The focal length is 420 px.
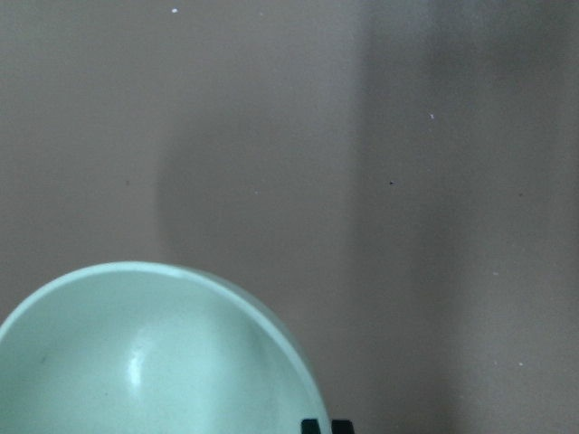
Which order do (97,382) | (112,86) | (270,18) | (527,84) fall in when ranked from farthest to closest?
(112,86)
(270,18)
(527,84)
(97,382)

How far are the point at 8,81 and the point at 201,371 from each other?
10.81 inches

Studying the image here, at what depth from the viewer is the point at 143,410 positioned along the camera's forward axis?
0.21 m

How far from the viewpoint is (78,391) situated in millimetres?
203

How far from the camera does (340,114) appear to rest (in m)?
0.26

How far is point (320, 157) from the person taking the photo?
0.853ft

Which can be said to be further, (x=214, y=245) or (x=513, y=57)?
(x=214, y=245)

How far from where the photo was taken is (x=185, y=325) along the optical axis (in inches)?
8.31

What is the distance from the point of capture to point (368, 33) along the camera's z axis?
0.25m

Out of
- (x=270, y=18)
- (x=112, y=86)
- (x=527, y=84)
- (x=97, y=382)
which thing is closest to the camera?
(x=97, y=382)

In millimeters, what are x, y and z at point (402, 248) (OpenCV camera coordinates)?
(67, 19, 250)

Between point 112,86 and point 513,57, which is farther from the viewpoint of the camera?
point 112,86

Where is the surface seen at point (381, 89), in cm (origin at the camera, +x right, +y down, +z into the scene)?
(5.4, -7.5, 24.8)

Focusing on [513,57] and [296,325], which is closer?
[513,57]

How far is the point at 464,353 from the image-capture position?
244mm

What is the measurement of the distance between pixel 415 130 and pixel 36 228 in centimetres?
28.7

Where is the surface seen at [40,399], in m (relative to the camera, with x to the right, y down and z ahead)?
(-0.118, 0.087, 0.197)

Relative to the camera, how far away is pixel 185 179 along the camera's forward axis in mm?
286

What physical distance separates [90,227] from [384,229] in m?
0.21

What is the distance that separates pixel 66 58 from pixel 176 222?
149 millimetres

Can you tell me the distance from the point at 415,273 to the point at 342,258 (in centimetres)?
4.4

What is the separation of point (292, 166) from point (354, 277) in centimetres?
7.9

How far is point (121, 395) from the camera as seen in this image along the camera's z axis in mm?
207
